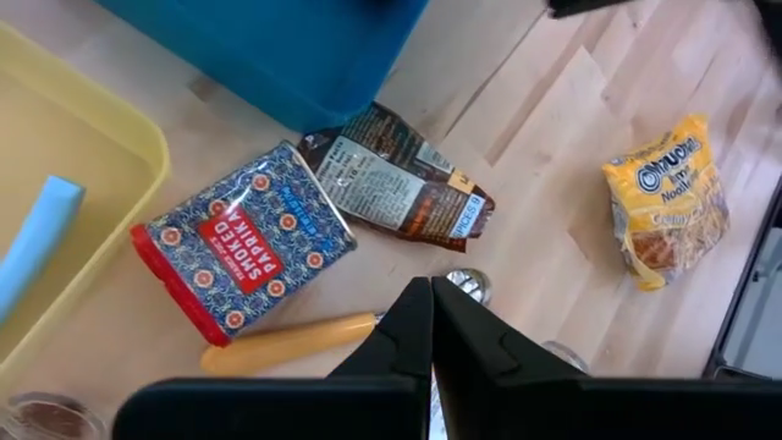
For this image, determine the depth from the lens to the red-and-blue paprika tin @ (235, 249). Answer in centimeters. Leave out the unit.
17.9
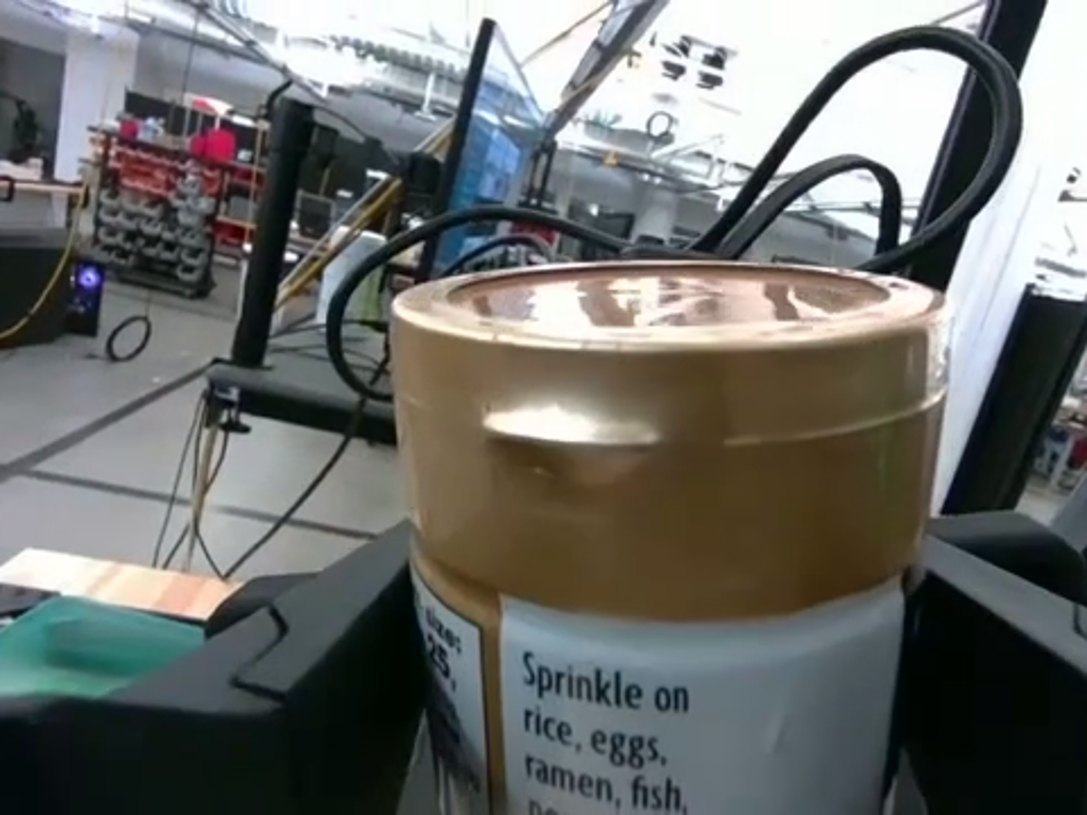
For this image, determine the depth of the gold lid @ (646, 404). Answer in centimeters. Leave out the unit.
5.3
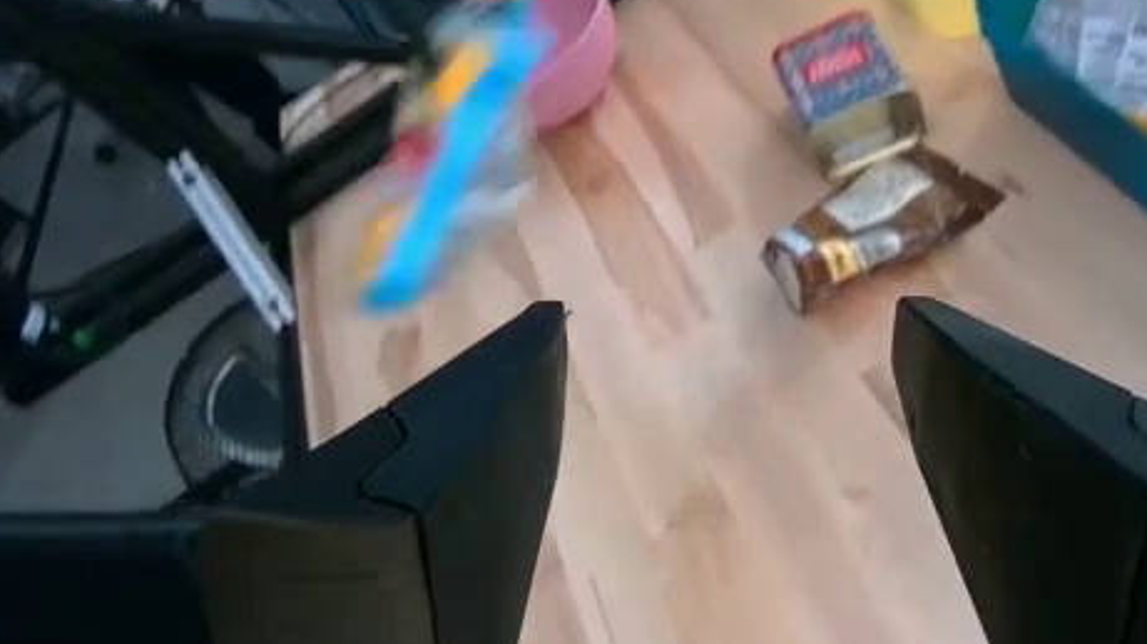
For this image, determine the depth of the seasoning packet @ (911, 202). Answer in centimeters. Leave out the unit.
44.3
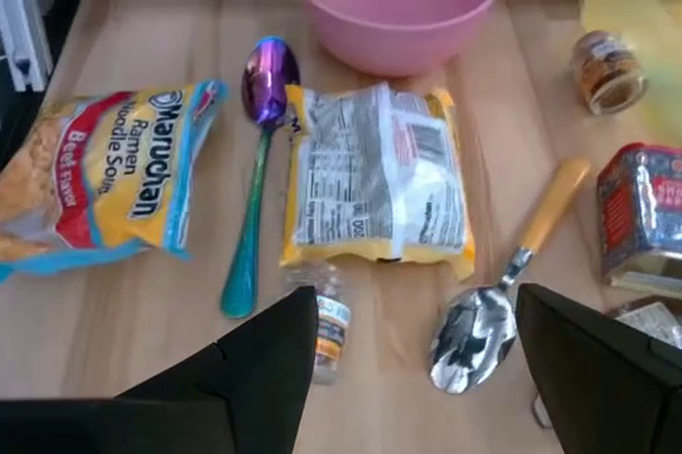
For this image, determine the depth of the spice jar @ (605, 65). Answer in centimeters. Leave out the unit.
31.2
